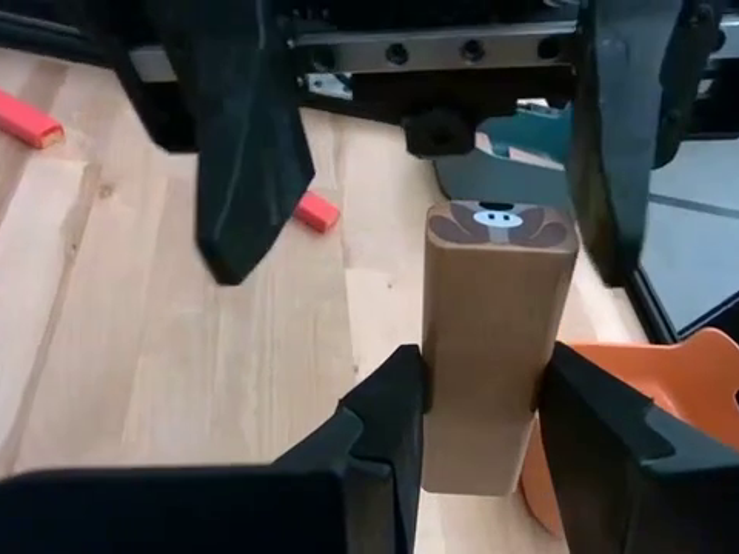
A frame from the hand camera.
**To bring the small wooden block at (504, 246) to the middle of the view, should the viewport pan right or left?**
right

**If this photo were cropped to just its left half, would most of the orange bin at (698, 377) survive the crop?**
no

